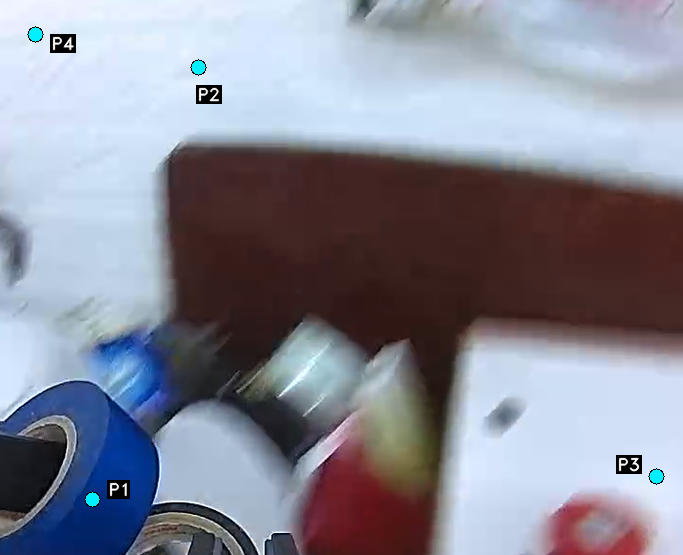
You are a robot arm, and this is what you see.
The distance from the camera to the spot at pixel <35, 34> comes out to 0.594 metres.
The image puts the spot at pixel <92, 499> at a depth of 0.133 metres.
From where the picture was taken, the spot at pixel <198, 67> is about 0.578 metres away.
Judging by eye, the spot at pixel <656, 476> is 0.554 metres from the camera.
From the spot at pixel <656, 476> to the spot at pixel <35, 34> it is 0.674 metres.
